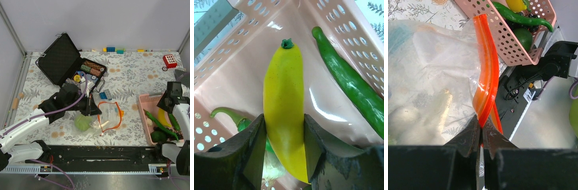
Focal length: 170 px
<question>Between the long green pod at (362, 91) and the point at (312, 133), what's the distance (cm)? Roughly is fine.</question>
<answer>12cm</answer>
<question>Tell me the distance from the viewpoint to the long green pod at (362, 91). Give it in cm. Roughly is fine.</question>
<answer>19cm</answer>
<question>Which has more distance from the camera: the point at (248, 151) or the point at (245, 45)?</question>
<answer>The point at (245, 45)</answer>
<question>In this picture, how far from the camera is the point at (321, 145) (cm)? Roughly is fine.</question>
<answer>8cm</answer>
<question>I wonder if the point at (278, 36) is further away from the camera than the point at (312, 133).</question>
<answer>Yes</answer>
